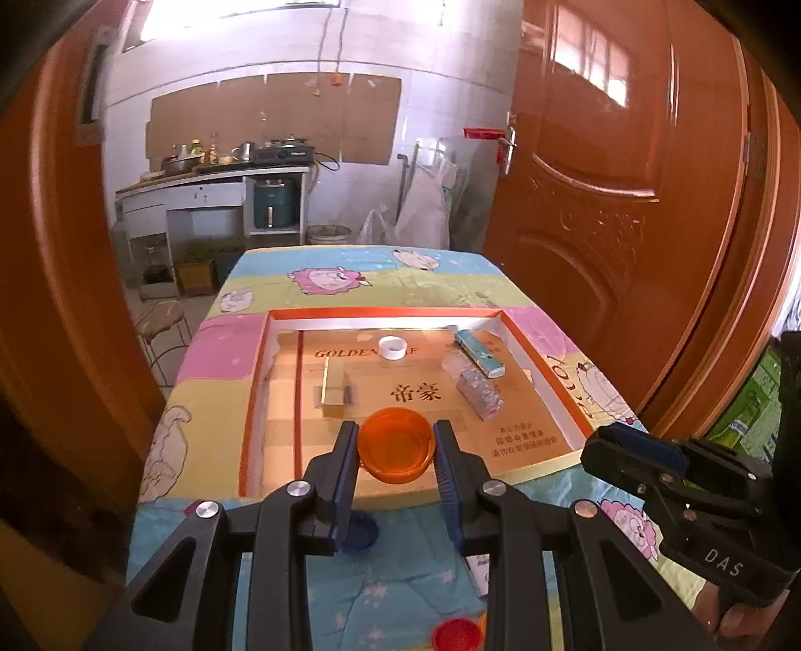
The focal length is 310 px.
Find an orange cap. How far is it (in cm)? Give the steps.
Location: (396, 451)
Edges: (391, 407), (400, 485)
Span in the image = sqrt((400 - 391)^2 + (485 - 407)^2) = 79 px
Actual span ≈ 3.1 cm
Distance = focal length * actual span / span in the image = 310 * 3.1 / 79 = 12.2 cm
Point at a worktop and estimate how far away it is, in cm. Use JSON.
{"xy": [351, 281], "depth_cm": 48.4}
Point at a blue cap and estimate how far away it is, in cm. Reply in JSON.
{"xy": [359, 532], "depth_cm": 17.8}
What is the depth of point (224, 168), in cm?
119.6
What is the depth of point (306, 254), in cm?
56.9
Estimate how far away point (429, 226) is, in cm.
142.0
